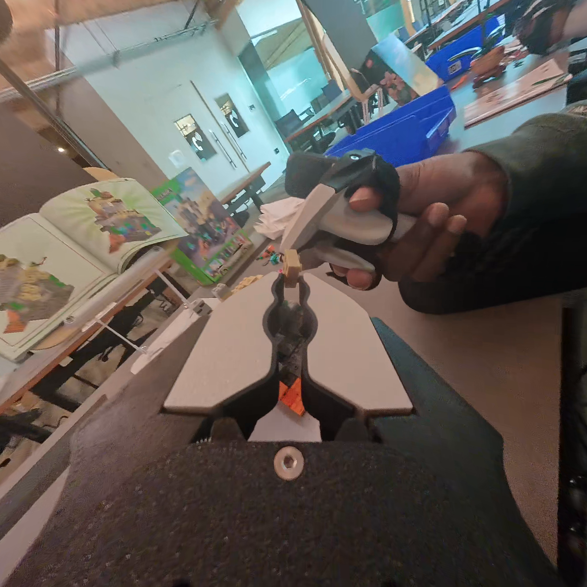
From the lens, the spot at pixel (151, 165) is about 174.0in away.
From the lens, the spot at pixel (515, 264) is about 8.9in away.
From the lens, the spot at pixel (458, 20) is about 82.6in away.
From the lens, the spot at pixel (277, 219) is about 27.0in away.
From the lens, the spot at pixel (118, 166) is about 186.4in away.
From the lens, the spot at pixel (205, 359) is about 3.0in away.
